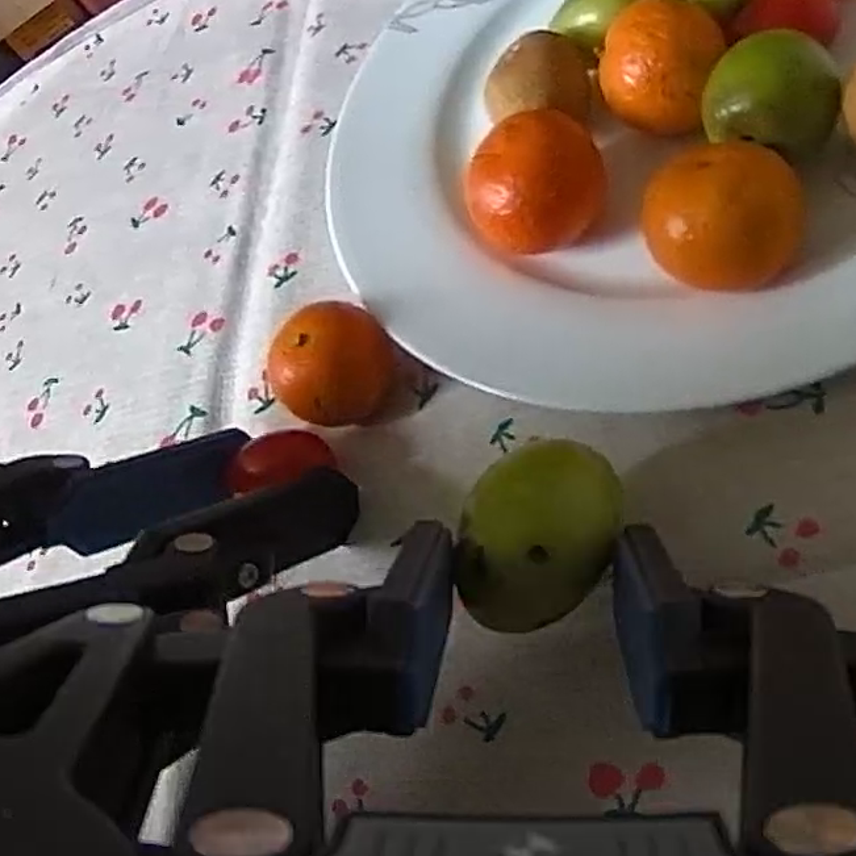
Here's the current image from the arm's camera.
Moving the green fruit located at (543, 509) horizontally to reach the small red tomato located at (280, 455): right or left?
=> Left.
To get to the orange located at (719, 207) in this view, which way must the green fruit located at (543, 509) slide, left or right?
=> Right.
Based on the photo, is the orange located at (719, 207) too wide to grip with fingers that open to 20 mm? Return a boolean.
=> True
